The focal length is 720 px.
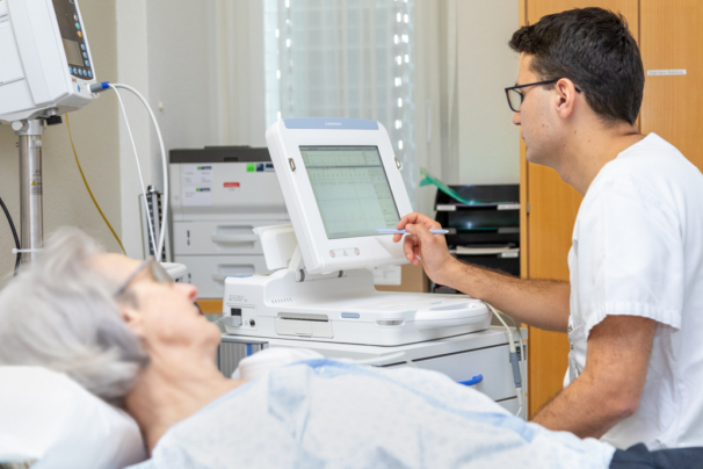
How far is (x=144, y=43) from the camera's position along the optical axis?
2.61 m

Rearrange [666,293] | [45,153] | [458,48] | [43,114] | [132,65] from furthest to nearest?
[458,48], [132,65], [45,153], [43,114], [666,293]

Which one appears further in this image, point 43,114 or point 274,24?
point 274,24

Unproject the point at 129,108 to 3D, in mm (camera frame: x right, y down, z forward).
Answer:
(-822, -466, 2660)

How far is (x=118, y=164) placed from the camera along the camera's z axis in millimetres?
2661

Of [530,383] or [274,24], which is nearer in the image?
[530,383]

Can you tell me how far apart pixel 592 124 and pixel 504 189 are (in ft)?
4.08

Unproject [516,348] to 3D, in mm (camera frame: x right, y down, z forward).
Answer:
(377, 261, 1628)

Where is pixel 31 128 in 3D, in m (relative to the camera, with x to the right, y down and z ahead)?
(-0.69, -0.23, 1.56)

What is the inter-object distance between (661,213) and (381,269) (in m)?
1.25

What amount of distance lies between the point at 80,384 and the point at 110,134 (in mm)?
1902

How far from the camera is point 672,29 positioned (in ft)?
7.66

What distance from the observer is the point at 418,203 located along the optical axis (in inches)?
125

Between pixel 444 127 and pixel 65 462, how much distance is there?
2.64 metres

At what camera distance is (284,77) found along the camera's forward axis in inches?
128

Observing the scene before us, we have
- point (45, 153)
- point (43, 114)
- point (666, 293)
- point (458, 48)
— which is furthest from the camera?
point (458, 48)

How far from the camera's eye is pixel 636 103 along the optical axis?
141 centimetres

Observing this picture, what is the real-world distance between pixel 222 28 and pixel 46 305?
2.61 meters

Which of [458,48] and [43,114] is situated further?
[458,48]

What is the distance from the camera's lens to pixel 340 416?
871 millimetres

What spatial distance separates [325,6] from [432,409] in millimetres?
2629

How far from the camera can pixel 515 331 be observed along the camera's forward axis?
164cm

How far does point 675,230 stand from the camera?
3.74 ft
